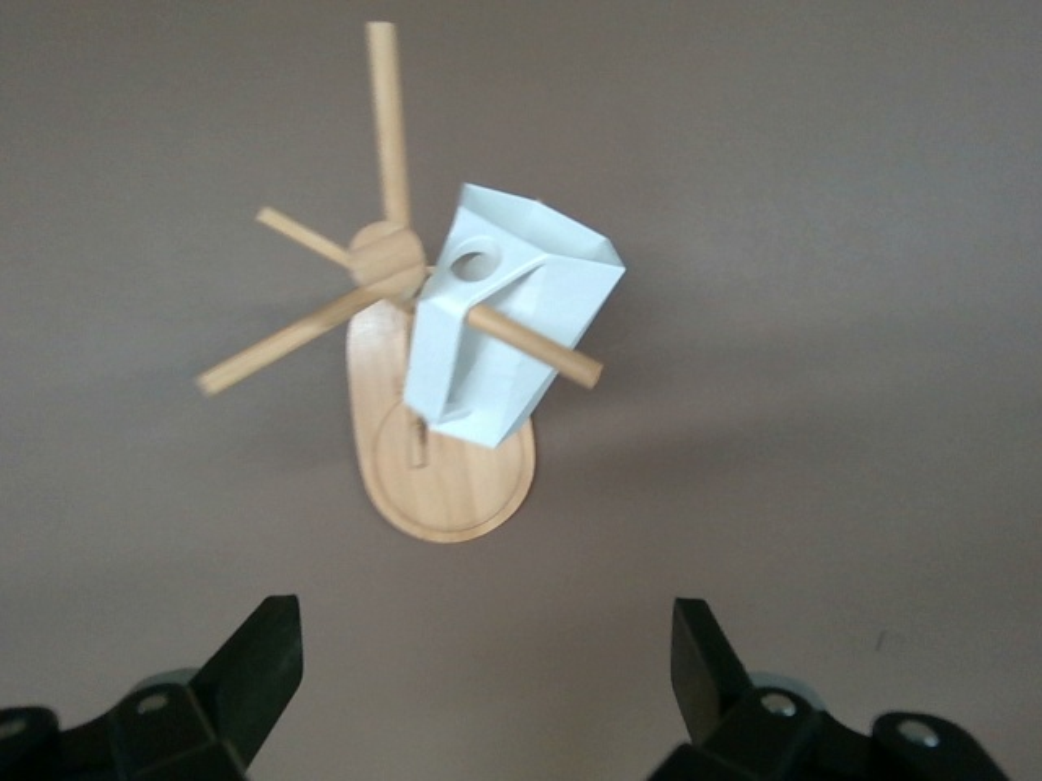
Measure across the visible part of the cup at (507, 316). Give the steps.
Actual size ~ 11.5 cm
Endpoints: (460, 436), (551, 208)
Size in pixels = sqrt((551 - 460)**2 + (436 - 208)**2) = 245 px
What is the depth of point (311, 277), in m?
0.489
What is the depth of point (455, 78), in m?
0.489
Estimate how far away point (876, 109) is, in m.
0.527
